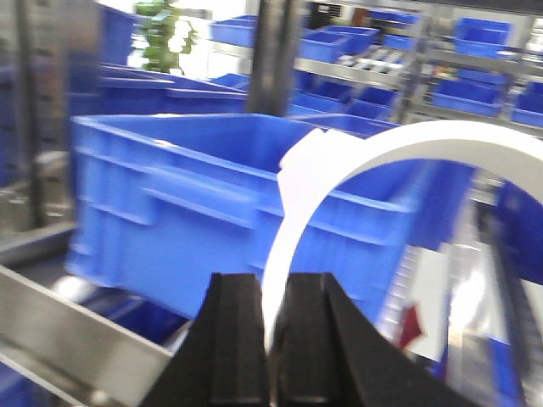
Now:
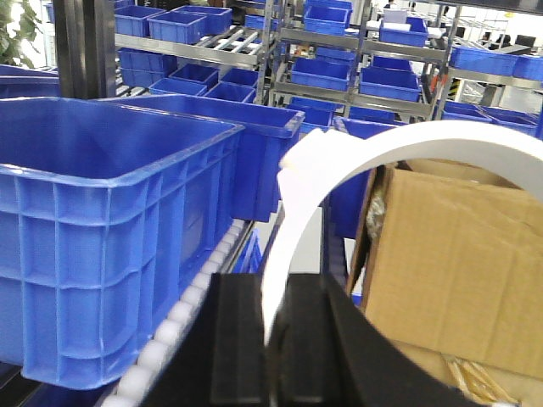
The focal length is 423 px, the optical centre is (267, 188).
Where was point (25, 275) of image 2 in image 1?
hidden
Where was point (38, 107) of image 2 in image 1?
[249, 122]
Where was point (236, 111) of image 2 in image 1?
hidden
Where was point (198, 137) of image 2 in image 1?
hidden
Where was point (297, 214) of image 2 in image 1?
moved
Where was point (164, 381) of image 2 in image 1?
on the gripper
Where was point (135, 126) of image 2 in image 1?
hidden
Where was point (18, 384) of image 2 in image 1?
hidden
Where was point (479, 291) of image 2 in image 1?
out of view
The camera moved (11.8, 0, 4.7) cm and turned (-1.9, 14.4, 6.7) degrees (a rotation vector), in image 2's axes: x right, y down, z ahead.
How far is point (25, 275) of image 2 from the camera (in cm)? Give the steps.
In image 1: hidden, so can't triangulate
Estimated depth ≈ 30.2 cm
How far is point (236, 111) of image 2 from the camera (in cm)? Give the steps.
In image 1: hidden, so can't triangulate
Estimated depth ≈ 110.6 cm
